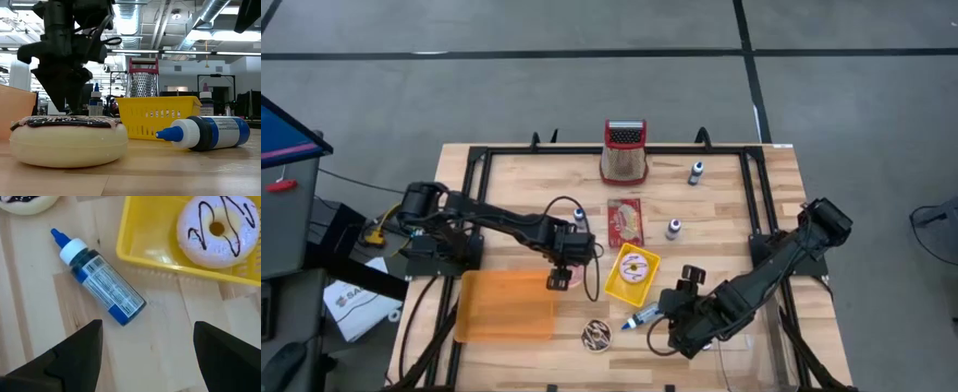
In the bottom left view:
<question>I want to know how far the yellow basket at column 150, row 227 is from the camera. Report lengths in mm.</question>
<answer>268 mm</answer>
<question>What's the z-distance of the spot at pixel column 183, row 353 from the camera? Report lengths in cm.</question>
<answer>26.0 cm</answer>
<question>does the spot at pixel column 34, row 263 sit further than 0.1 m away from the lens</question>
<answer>yes</answer>
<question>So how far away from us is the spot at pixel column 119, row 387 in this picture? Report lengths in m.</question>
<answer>0.247 m</answer>
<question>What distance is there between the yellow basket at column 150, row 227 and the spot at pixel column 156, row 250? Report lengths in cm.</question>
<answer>2.7 cm</answer>
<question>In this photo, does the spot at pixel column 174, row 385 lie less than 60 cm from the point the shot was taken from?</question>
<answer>yes</answer>
